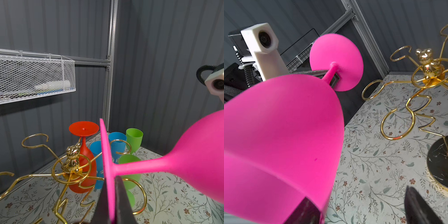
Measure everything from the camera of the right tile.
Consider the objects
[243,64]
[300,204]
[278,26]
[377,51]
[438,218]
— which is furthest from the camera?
[377,51]

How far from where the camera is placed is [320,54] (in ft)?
0.695

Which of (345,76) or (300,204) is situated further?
(345,76)

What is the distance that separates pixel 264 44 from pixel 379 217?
18.42 inches

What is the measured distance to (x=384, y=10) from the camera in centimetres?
63.0

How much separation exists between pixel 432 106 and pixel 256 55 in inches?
22.07

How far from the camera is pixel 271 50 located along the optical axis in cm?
23.3

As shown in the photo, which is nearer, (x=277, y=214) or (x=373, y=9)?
(x=277, y=214)

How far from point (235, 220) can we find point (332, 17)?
0.775m

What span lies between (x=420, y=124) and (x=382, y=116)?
0.619 feet

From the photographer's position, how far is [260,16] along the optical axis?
0.622m

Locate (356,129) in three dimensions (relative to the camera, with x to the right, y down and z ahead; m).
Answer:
(0.108, 0.079, 0.735)

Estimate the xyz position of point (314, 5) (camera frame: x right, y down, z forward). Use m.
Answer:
(-0.088, -0.446, 0.690)

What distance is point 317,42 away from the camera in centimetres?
20.5

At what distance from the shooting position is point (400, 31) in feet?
2.114

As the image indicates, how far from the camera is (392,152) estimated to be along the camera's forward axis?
1.687ft

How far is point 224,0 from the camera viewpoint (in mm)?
575

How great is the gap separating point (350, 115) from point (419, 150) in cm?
48.4

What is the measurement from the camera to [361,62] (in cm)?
19.7

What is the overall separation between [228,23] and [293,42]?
207 mm

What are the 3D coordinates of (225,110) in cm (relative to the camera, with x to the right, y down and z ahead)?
(-5.2, -0.1, 8.3)

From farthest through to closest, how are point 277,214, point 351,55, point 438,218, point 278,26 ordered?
1. point 278,26
2. point 351,55
3. point 277,214
4. point 438,218
